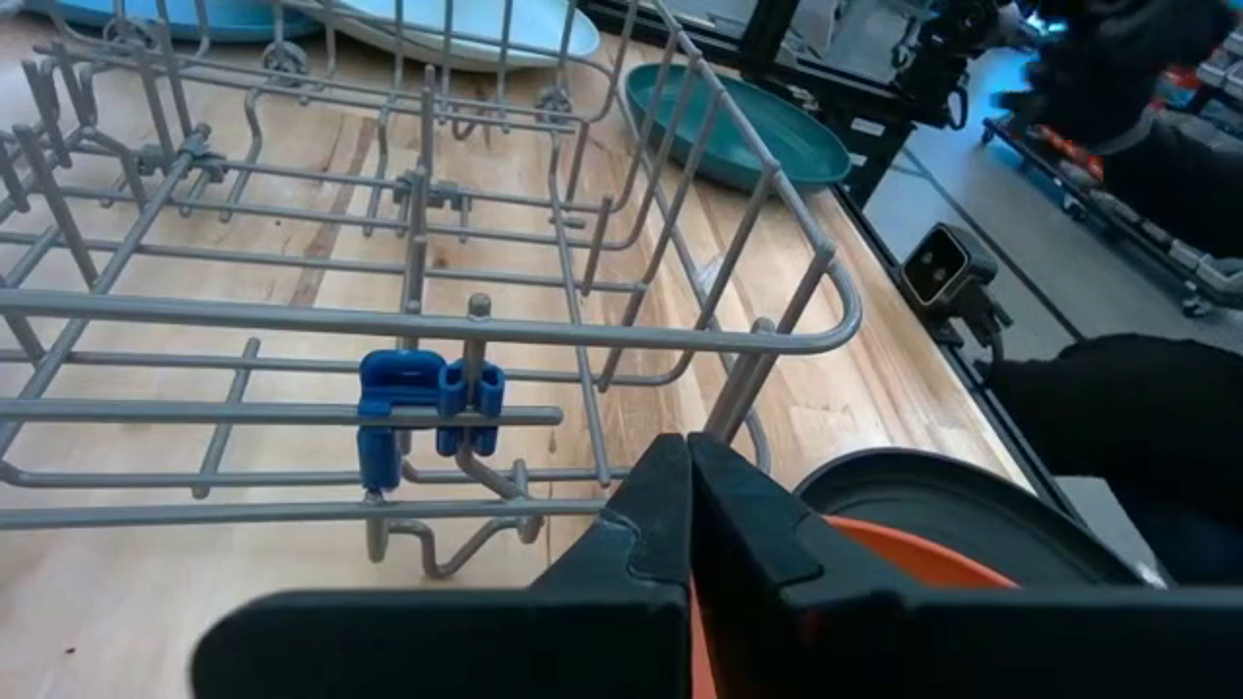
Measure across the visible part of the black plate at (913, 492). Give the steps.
Real size ≈ 14.1 cm
Edges: (829, 464), (1141, 578)
Size in the image = sqrt((1141 - 829)^2 + (578 - 464)^2) = 332 px
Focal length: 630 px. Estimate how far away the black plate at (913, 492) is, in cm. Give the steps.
Distance = focal length * real size / size in the image = 630 * 14.1 / 332 = 26.8 cm
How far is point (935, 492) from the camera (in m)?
0.282
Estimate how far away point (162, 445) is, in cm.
20.3
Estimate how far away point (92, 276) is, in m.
0.232
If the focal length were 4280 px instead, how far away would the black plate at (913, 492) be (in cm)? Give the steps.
Distance = focal length * real size / size in the image = 4280 * 14.1 / 332 = 181.8 cm
